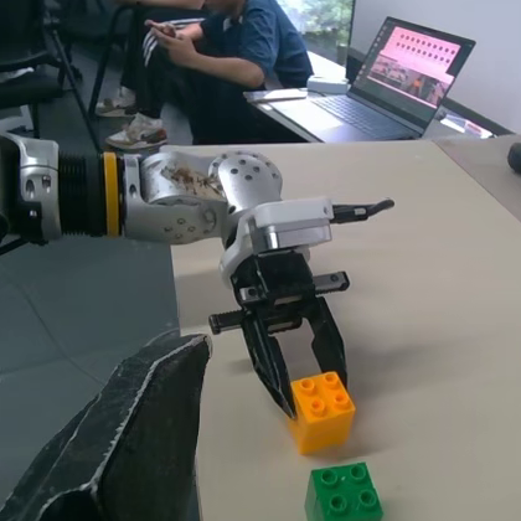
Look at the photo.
**How wide is the orange-yellow cube seen at (x=320, y=412) from the gripper's point of view?
[a] 0.8 inches [b] 7.2 inches [c] 1.6 inches [d] 3.4 inches**
c

**The orange-yellow cube seen at (x=320, y=412) and the green cube seen at (x=342, y=506): distance?
[a] 1.2 inches [b] 2.3 inches**
b

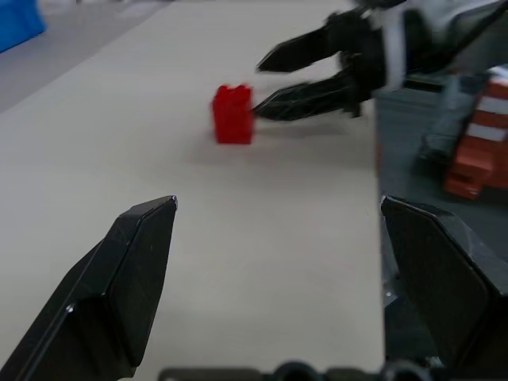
**How wide is the red cube from the gripper's point of view?
[a] 2.2 inches [b] 0.4 inches [c] 1.3 inches [d] 0.7 inches**
c

